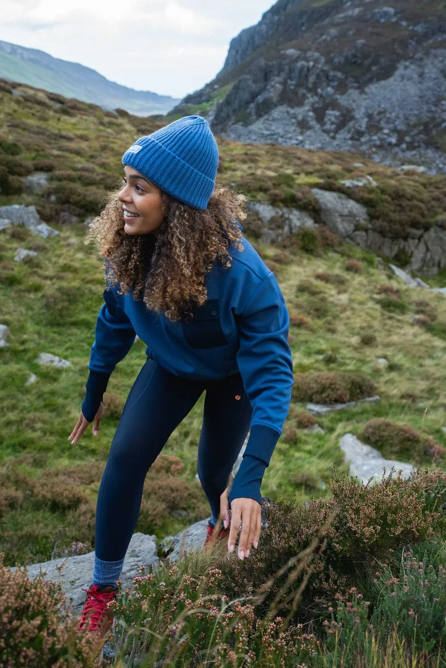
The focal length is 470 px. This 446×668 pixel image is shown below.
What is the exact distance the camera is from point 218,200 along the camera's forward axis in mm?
2570

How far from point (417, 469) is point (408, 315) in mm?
10327

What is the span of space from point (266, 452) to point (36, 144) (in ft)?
61.0

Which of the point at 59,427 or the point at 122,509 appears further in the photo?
the point at 59,427

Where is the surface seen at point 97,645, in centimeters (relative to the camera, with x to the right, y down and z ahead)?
(-42, 103, 160)

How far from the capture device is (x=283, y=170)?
73.7ft

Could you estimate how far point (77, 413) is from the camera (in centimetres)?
691

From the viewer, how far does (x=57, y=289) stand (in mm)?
10336

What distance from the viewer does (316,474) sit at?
19.6 feet

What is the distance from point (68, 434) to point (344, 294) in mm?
9457

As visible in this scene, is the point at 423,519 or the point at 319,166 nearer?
the point at 423,519

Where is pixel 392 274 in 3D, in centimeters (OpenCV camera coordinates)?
(624, -220, 1699)

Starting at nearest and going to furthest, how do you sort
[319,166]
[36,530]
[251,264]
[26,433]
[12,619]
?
[12,619] < [251,264] < [36,530] < [26,433] < [319,166]

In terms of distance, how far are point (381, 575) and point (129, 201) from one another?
2.30 m

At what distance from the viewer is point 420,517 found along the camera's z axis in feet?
8.92

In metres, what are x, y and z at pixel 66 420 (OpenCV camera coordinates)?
(-2.23, 1.23, 6.79)

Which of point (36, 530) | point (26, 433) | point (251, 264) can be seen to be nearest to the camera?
point (251, 264)

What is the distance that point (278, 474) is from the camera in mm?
5973

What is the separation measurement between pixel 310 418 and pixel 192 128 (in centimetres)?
581

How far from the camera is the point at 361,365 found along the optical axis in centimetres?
973

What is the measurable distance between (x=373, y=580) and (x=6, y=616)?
1.76 meters

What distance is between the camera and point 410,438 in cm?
660

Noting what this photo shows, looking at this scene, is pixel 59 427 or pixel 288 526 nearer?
pixel 288 526
